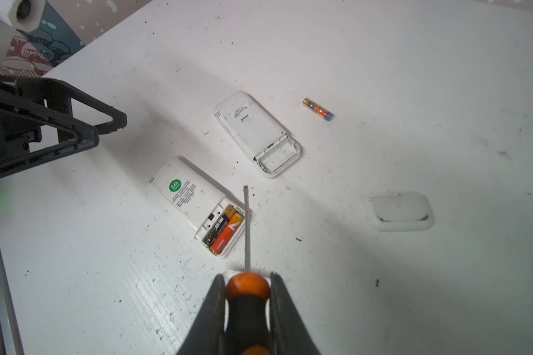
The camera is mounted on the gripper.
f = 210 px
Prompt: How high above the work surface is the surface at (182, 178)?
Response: about 0.02m

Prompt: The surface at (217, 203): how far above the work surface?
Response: about 0.02m

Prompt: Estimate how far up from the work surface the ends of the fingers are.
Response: about 0.12m

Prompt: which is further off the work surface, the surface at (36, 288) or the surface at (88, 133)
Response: the surface at (88, 133)

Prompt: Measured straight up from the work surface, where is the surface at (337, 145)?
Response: about 0.00m

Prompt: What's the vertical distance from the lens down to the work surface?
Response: about 0.22m

